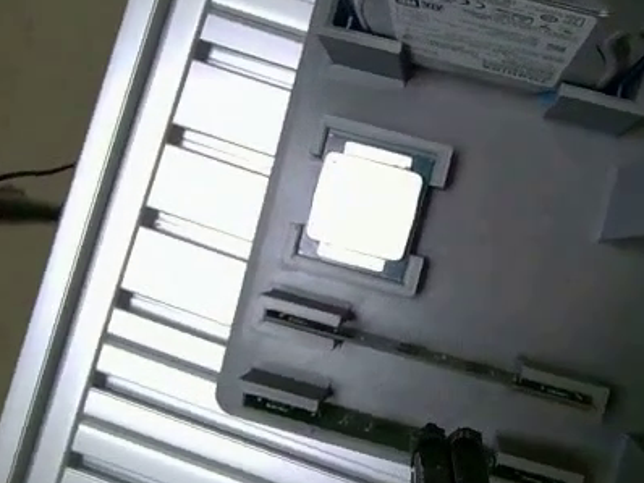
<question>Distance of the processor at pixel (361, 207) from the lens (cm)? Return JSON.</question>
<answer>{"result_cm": 26.2}</answer>
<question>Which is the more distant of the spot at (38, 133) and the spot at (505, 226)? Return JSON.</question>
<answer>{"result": "spot at (38, 133)"}</answer>
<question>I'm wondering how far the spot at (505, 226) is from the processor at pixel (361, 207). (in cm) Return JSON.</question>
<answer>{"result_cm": 6.1}</answer>
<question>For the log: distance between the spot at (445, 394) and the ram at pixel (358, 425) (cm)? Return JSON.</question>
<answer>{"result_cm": 4.0}</answer>
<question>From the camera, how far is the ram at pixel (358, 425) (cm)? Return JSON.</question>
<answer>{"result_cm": 26.1}</answer>
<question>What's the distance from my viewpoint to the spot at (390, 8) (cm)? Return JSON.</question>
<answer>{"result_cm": 21.0}</answer>
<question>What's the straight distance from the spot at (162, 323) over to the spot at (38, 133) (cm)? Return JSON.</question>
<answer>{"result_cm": 107.6}</answer>
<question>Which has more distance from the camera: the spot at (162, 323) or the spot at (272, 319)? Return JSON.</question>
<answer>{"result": "spot at (162, 323)"}</answer>
